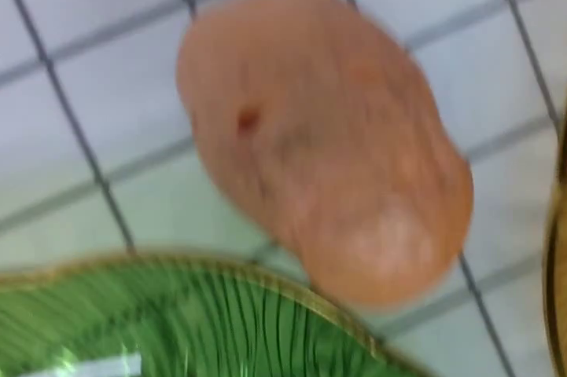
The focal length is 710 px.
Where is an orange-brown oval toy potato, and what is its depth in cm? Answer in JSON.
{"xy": [330, 156], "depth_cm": 16.7}
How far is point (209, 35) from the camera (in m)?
0.172
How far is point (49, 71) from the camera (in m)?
0.210
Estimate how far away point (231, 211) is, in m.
0.219
